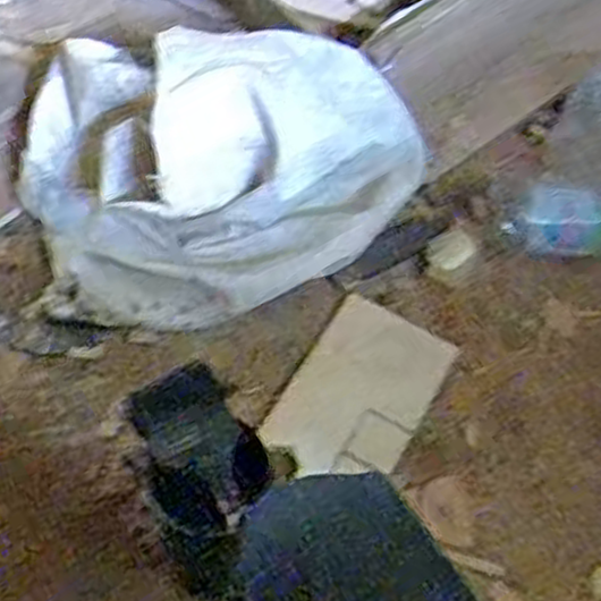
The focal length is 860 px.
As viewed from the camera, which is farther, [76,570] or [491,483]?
[491,483]

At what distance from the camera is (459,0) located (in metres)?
1.093

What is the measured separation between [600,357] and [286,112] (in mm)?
452

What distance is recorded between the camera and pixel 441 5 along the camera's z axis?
1.083 metres

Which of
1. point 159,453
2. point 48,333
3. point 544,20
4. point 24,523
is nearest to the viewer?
point 159,453

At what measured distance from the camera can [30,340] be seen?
3.077ft

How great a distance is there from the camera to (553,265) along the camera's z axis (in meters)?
1.017

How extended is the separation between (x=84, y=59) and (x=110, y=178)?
0.175m

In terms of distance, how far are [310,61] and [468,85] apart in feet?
0.961

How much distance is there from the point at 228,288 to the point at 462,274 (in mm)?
276

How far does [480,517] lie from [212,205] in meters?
0.401

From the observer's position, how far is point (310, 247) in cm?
96.2

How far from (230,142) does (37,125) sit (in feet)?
0.916

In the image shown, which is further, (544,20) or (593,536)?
(544,20)

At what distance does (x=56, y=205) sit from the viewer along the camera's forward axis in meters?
0.993

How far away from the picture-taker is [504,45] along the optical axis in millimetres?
1150

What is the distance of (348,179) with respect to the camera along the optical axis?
95.3 cm

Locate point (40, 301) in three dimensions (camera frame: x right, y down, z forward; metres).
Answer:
(-0.295, 0.001, 0.962)

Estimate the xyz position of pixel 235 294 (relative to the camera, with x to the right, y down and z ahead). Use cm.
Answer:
(-7.3, -0.8, 95.9)

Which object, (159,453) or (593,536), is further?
(593,536)

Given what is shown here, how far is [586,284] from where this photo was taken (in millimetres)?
1011

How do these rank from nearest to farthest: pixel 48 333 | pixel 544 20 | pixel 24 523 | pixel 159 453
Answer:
pixel 159 453 < pixel 24 523 < pixel 48 333 < pixel 544 20

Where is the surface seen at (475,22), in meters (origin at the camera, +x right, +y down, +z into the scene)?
(0.233, -0.369, 1.123)
